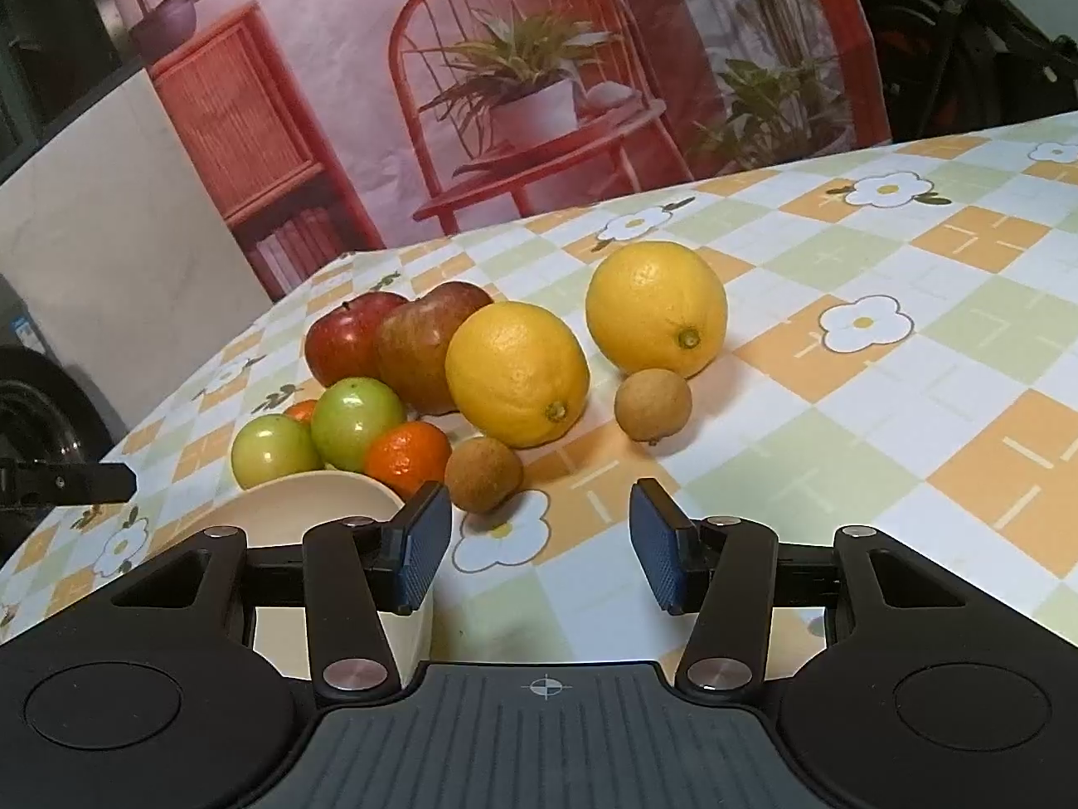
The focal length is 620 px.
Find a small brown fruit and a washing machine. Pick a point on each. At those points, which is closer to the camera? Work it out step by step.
Small brown fruit: pixel (652, 406), depth: about 21.6 cm
Washing machine: pixel (39, 413), depth: about 102.6 cm
Depths: 21.6 < 102.6
Closer: small brown fruit
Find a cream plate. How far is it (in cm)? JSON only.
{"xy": [279, 511], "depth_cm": 25.7}
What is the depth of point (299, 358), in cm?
48.7
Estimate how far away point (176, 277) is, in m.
1.173
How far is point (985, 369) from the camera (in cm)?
17.5
